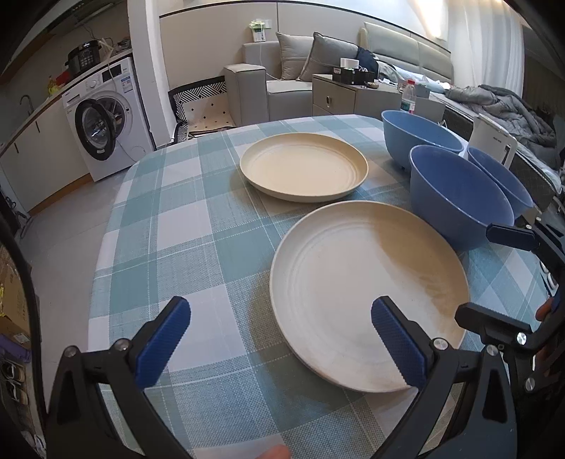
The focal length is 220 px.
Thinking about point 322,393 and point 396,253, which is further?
point 396,253

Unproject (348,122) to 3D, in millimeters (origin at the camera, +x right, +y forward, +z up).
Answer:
(178, 499, 296)

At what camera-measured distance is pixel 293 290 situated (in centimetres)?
18.9

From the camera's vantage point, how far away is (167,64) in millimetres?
1241

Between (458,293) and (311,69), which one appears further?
(311,69)

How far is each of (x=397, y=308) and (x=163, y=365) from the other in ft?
0.364

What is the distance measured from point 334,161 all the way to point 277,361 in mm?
310

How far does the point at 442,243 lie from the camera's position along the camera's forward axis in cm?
18.7

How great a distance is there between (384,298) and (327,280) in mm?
102

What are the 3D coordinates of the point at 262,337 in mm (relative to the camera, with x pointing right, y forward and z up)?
(-16, 172, -89)

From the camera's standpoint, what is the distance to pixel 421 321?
0.160 m

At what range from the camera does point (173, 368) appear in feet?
0.487

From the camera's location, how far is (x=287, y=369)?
15.3cm

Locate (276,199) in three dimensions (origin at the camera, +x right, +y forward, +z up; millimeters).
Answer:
(-5, 291, 48)

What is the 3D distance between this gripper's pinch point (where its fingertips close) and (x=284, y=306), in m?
0.049

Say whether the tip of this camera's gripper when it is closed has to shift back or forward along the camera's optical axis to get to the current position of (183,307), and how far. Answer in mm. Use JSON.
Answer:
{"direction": "back", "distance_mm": 31}

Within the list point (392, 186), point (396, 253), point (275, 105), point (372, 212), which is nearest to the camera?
point (396, 253)

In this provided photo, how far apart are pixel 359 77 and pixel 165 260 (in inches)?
39.28

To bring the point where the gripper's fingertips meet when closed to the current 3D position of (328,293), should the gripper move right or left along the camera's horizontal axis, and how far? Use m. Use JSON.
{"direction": "right", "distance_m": 0.044}

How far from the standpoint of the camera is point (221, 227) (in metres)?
0.259

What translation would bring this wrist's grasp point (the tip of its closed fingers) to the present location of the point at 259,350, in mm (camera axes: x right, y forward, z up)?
(-17, 33, -63)

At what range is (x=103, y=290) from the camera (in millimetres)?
195

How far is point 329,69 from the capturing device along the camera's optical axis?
4.151 ft

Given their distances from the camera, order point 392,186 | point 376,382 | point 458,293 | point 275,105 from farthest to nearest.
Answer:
point 275,105, point 392,186, point 458,293, point 376,382

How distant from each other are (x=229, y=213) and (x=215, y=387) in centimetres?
20.4

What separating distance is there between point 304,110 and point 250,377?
58.92 inches

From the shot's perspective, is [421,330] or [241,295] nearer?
[421,330]
